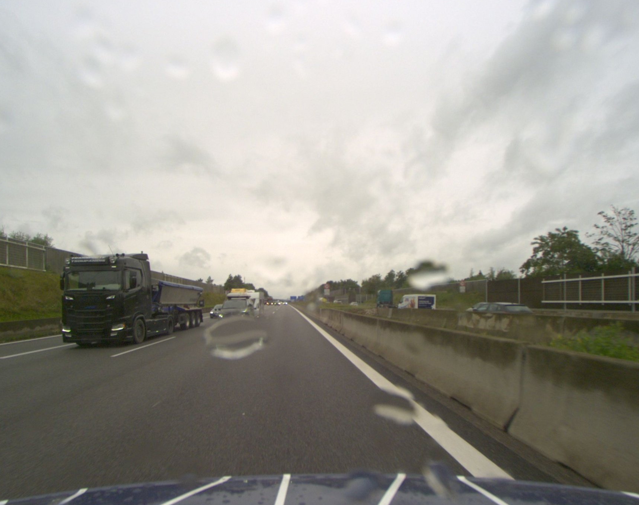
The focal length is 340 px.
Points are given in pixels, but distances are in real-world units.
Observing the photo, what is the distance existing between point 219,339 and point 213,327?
8.08 meters

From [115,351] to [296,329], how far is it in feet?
33.4

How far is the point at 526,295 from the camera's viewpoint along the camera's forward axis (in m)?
38.0

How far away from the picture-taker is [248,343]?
13106 millimetres

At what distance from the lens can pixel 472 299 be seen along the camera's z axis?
186 feet

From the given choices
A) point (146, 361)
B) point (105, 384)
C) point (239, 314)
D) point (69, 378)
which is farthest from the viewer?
point (239, 314)

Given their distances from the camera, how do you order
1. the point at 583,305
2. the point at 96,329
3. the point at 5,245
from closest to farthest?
the point at 96,329 → the point at 5,245 → the point at 583,305

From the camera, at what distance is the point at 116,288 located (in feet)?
40.0

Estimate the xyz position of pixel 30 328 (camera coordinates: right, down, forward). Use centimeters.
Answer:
(-1573, 406, 1655)

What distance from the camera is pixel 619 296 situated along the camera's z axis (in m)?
28.0

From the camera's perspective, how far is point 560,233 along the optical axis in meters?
52.0

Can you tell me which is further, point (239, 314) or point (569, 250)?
point (569, 250)

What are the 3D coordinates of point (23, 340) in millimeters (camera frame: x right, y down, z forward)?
(-15419, 4520, 15735)

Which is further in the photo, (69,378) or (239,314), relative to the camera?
(239,314)

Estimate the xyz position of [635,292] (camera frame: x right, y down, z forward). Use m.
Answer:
(22.85, 3.17, 27.02)

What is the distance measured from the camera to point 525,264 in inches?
1972

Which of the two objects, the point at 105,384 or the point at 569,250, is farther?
the point at 569,250

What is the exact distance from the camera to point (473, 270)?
70.7 metres

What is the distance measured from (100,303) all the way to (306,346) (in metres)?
7.90

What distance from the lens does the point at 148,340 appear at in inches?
538

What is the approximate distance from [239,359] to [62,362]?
554cm

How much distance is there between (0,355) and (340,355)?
12.5m

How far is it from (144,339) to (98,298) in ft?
8.61
